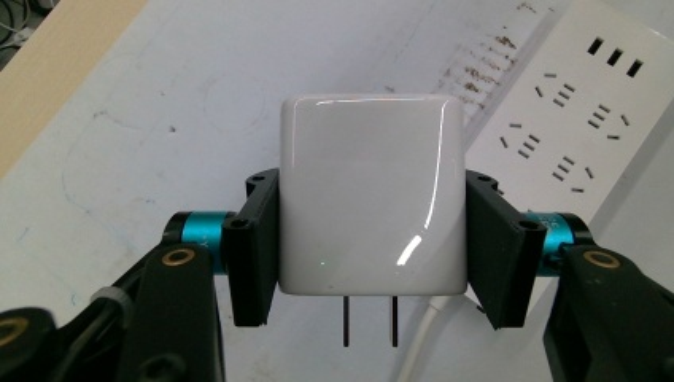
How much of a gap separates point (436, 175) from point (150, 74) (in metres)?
0.28

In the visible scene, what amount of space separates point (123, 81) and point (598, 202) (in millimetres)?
362

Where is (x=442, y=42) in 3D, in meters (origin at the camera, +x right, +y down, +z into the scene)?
(0.082, -0.116, 0.267)

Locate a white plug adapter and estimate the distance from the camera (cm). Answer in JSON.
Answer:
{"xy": [371, 198], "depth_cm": 8.7}

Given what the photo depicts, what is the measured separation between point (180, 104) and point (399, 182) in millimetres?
248

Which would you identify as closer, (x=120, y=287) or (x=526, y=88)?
(x=120, y=287)

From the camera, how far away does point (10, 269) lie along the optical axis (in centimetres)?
26.8

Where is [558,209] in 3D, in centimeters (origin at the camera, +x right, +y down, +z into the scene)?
(14.0, 1.1, 21.6)

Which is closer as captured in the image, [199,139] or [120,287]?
[120,287]

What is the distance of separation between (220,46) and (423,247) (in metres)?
0.26

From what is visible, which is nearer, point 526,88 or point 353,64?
point 526,88

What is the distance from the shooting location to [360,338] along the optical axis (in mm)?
242

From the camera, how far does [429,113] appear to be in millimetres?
84

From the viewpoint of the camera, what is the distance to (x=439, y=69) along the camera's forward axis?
0.26 m

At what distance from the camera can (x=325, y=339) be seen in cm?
24.3

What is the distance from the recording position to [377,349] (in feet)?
0.79

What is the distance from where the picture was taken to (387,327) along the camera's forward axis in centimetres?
24.1

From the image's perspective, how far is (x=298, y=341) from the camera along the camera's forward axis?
0.24 m
